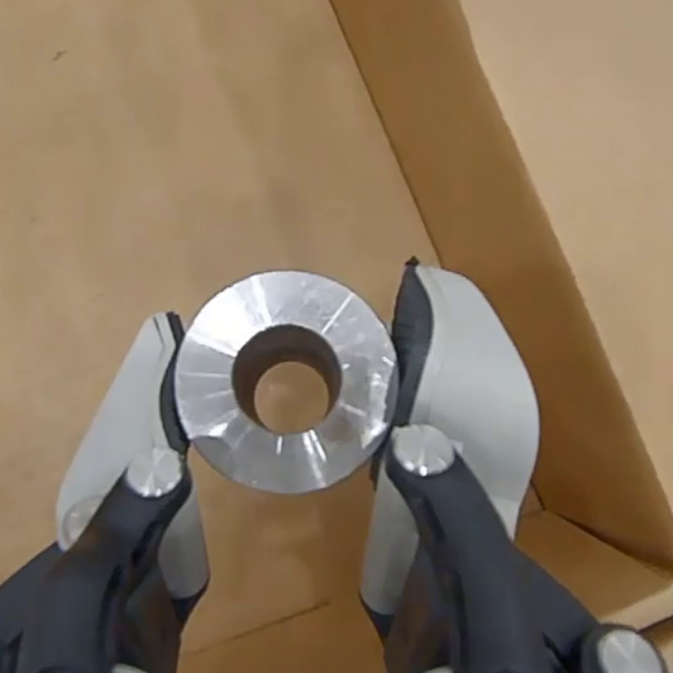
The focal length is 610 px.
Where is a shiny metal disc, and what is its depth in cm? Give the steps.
Pixel: (265, 320)
Edge pixels: (173, 382), (395, 382)
Apparent span = 395 - 173 = 222 px
Actual span ≈ 3.9 cm
Depth = focal length * actual span / apparent span = 610 * 3.9 / 222 = 10.7 cm
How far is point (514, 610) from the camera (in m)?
0.069
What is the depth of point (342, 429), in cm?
10.7
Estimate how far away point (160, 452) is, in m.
0.093
